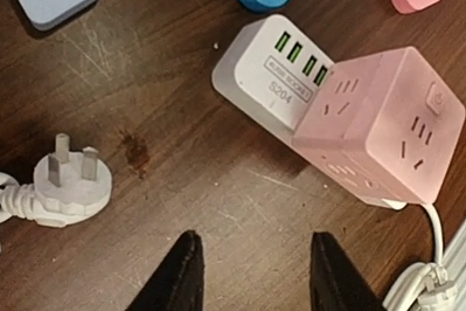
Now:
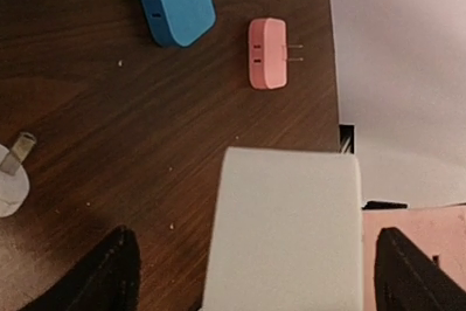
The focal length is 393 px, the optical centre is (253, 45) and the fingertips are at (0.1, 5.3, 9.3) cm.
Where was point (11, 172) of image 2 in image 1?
[91, 178]
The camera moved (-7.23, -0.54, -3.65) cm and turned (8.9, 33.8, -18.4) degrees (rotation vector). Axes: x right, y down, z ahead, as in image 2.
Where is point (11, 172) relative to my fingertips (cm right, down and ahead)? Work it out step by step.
In image 1: (91, 178)
Lens distortion: significant, but it mostly cancels in the depth
Without the rotation = (91, 178) rotated by (-8.9, -33.8, 18.4) degrees = (-475, 216)
Disparity in x = -475 - 11 = -486 px
Pixels from centre = -475 - 253 = -728 px
Depth = (focal length * move right - pixels from centre * move ahead) / disparity = (393 * (-7.23) - (-728) * (-3.65)) / (-486) = (-2841.39 - 2657.2) / (-486) = -5498.59 / (-486) = 11.3 cm
Right of the camera ~ -8.3 cm
Down from the camera ~ 4.4 cm
Offset = (right, down, depth) - fingertips = (-8.3, 4.4, 11.3) - (0.1, 5.3, 9.3) = (-8.4, -0.9, 2.0) cm
Between the fingers? no
